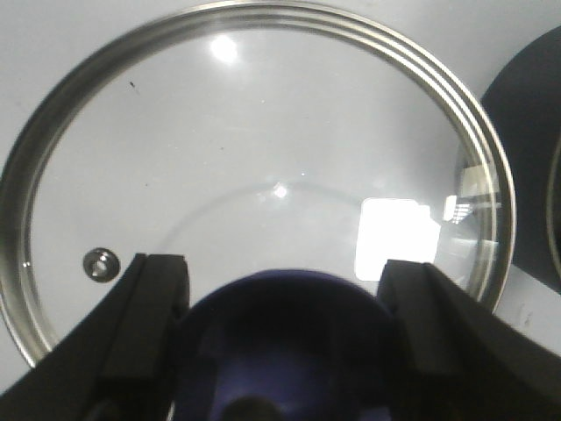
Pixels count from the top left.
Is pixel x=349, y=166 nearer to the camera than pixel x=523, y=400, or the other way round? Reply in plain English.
Going with pixel x=523, y=400.

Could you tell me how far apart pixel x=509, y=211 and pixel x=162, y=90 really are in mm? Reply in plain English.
My estimate is 189mm.

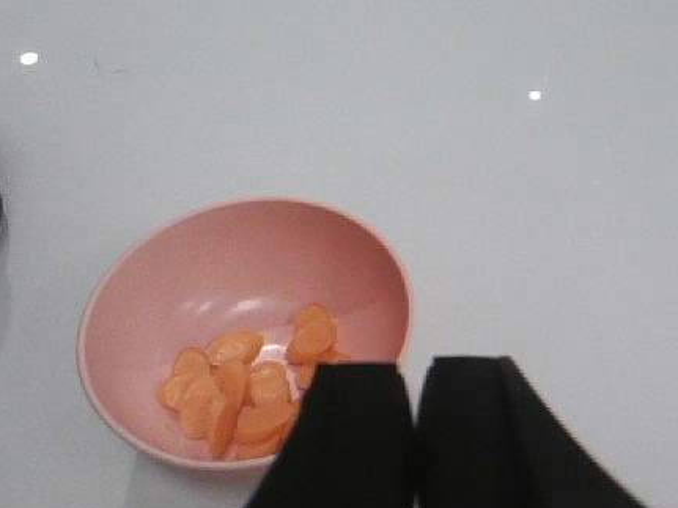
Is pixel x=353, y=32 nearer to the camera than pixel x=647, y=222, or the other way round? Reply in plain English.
Going with pixel x=647, y=222.

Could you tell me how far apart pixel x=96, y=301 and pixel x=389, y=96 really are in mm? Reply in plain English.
My estimate is 253mm.

